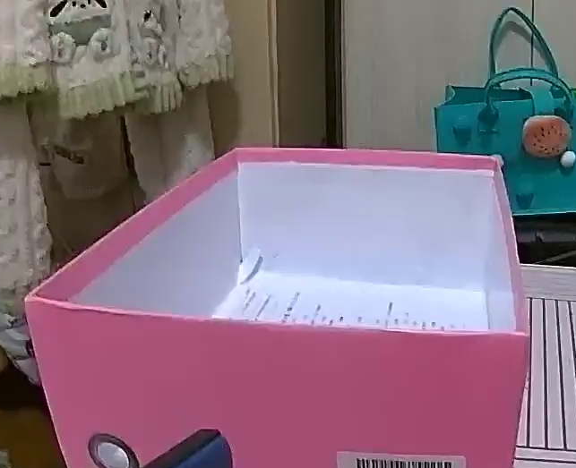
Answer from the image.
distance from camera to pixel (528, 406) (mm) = 360
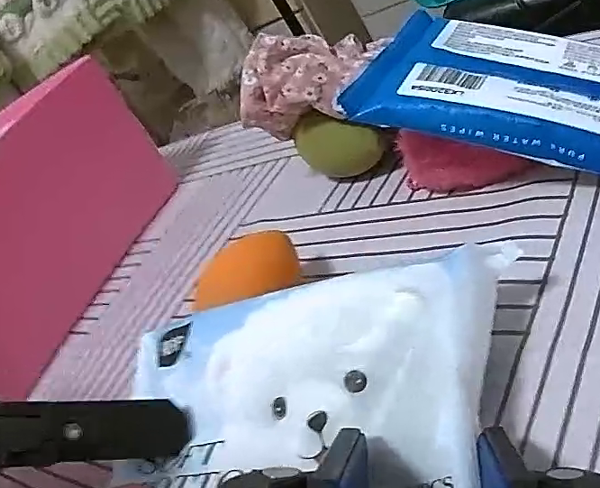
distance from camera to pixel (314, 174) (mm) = 345
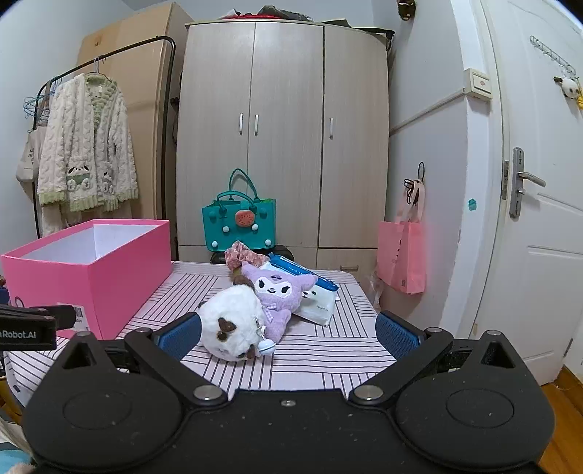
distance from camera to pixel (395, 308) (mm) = 1169
